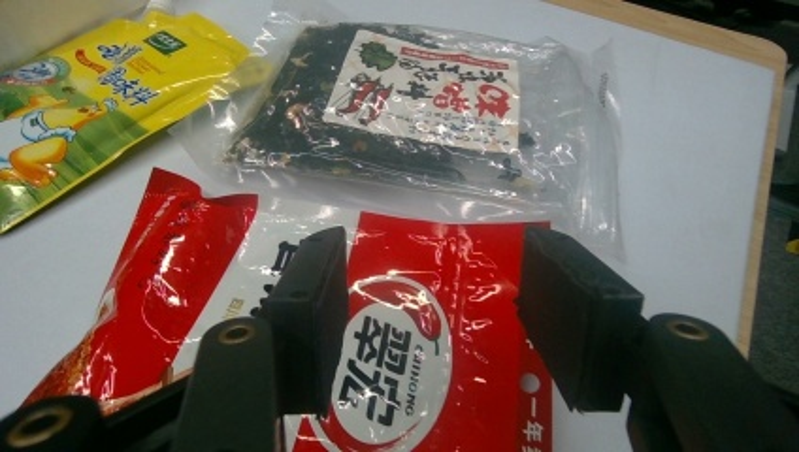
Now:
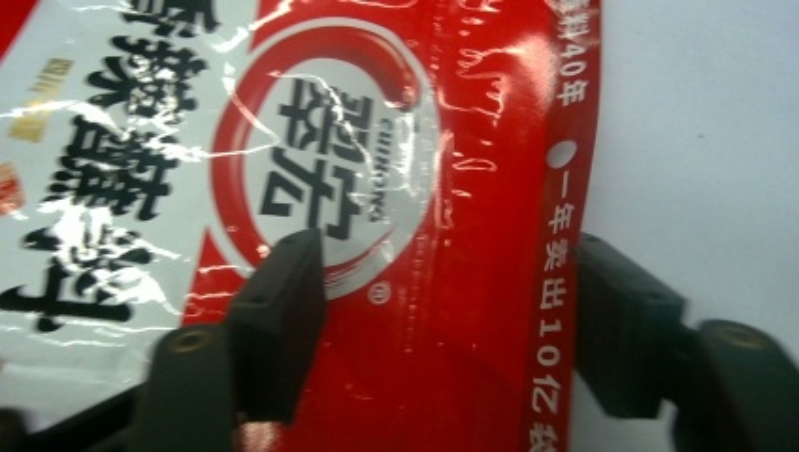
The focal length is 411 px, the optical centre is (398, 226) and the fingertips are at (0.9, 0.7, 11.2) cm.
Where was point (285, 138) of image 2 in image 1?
[356, 353]
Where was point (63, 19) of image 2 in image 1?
[240, 270]
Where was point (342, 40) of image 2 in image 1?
[395, 292]
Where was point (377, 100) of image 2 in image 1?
[414, 333]
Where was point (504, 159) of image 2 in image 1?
[491, 378]
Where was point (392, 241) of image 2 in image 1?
[418, 430]
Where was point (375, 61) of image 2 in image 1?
[415, 307]
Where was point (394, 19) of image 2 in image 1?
[428, 280]
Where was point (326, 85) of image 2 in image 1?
[384, 321]
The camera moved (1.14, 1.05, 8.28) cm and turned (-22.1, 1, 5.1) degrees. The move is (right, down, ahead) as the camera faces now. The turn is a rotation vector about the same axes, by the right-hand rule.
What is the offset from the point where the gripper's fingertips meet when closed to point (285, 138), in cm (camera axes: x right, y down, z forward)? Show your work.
Same point in image 1: (356, 353)
Lens distortion: small
Without the rotation = (356, 353) rotated by (22.1, -1, -5.1) degrees = (355, 194)
Shift in x = 355 − 285 = 70 px
Pixels from centre = 355 − 398 = -43 px
Depth = (focal length × move right − pixels from centre × move ahead) ÷ shift = (411 × 1.14 − (-43) × 8.28) ÷ 70 = (468.54 − (-356.04)) ÷ 70 = 824.58 ÷ 70 = 11.8 cm
Right of the camera = (x − centre x) × depth ÷ focal length = (285 − 398) × 11.8 ÷ 411 = -3.2 cm
Down from the camera = (y − centre y) × depth ÷ focal length = (138 − 226) × 11.8 ÷ 411 = -2.5 cm
From the fingertips = (right, down, depth) − fingertips = (-3.2, -2.5, 11.8) − (0.9, 0.7, 11.2) = (-4.1, -3.2, 0.6) cm
If I closed now, would that point be between the fingertips? no
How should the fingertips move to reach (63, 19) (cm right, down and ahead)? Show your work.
Same point in image 1: (240, 270)
Lens distortion: small
Without the rotation = (240, 270) rotated by (22.1, -1, -5.1) degrees = (225, 123)
Shift in x = 225 − 63 = 162 px
Pixels from centre = 225 − 398 = -173 px
Depth = (focal length × move right − pixels from centre × move ahead) ÷ shift = (411 × 1.14 − (-173) × 8.28) ÷ 162 = (468.54 − (-1432.44)) ÷ 162 = 1900.98 ÷ 162 = 11.7 cm
Right of the camera = (x − centre x) × depth ÷ focal length = (63 − 398) × 11.7 ÷ 411 = -9.5 cm
Down from the camera = (y − centre y) × depth ÷ focal length = (19 − 226) × 11.7 ÷ 411 = -5.9 cm
From the fingertips = (right, down, depth) − fingertips = (-9.5, -5.9, 11.7) − (0.9, 0.7, 11.2) = (-10.4, -6.6, 0.5) cm
If I closed now, would that point be between the fingertips? no
